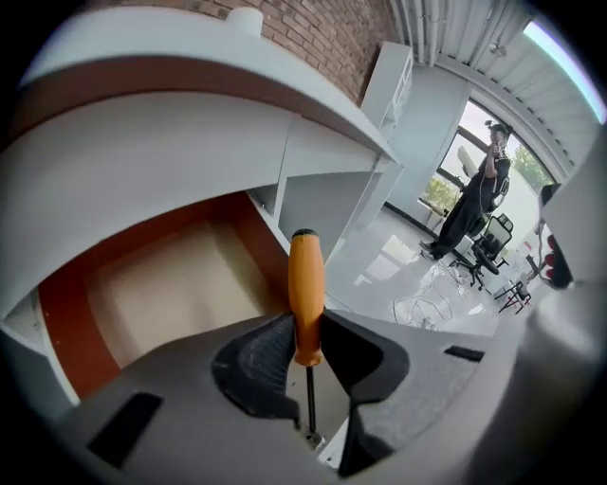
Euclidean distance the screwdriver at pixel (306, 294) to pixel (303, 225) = 81.3 cm
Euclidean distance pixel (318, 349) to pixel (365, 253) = 127.3 cm
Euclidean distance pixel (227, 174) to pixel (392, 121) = 229.9 cm
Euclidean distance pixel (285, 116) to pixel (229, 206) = 17.4 cm
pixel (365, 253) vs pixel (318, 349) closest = Pixel (318, 349)
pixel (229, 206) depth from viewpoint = 22.7 cm
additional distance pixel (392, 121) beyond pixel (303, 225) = 46.6 cm
